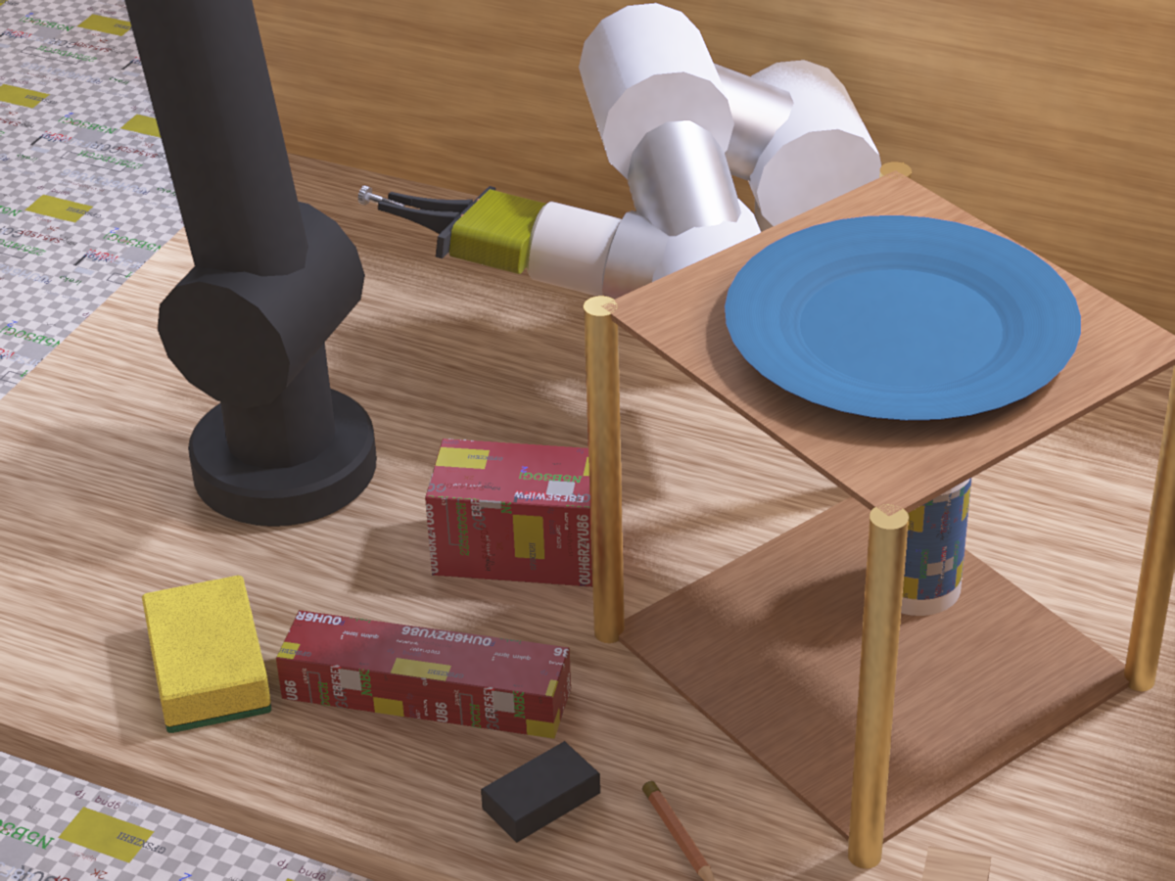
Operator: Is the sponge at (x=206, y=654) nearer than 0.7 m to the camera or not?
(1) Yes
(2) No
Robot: 2
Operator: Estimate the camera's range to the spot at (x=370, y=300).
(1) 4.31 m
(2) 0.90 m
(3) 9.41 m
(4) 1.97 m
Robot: 4
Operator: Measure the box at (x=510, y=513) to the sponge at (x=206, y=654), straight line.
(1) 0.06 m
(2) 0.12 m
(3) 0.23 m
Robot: 3
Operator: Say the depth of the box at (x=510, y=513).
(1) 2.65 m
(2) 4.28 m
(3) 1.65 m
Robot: 3
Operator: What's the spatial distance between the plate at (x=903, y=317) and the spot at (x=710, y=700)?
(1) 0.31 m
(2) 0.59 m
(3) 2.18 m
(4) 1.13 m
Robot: 1
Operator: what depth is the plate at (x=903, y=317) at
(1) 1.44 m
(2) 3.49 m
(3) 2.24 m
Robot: 1
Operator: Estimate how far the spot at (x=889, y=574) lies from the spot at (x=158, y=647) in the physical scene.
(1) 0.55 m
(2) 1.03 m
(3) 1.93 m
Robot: 1
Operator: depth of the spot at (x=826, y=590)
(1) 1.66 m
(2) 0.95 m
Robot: 1
